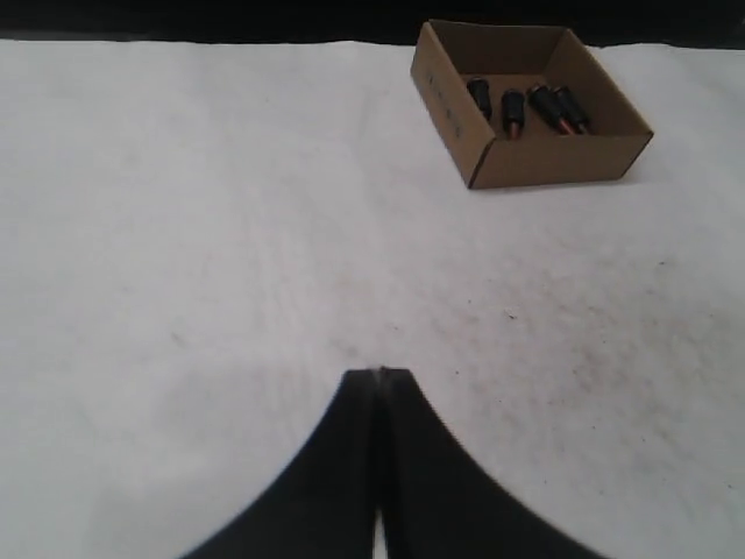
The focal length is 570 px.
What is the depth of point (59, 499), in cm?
26.3
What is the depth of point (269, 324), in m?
0.34
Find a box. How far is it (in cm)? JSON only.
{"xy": [546, 163], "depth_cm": 45.2}
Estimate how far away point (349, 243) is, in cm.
39.3
